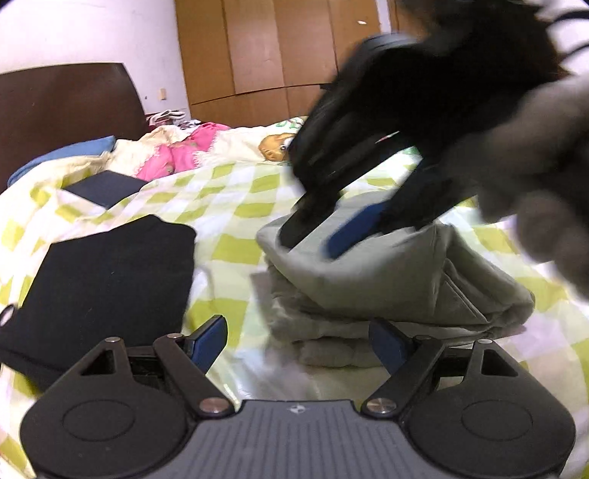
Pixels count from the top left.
1. How long would a straight line from pixel (290, 106) to pixel (283, 92) be, in feet?
0.4
2. In this picture, how far from the camera is pixel (115, 246), in feet?
0.9
3. how far between pixel (225, 361) and pixel (373, 28)
(Unit: feet)
8.1
4. Give the depth of pixel (363, 26) relative to the camera. (Unit: feet)
5.8
5. Estimate the camera's range to pixel (83, 291). (Unit: feet)
0.7
6. At what distance from the camera does pixel (290, 106) appear, in feet?
7.0
7. Please estimate how far pixel (363, 26) lies from pixel (83, 291). (Unit: feet)
8.0
8. At what distance from the camera does pixel (225, 361) appear, in feet?
0.6
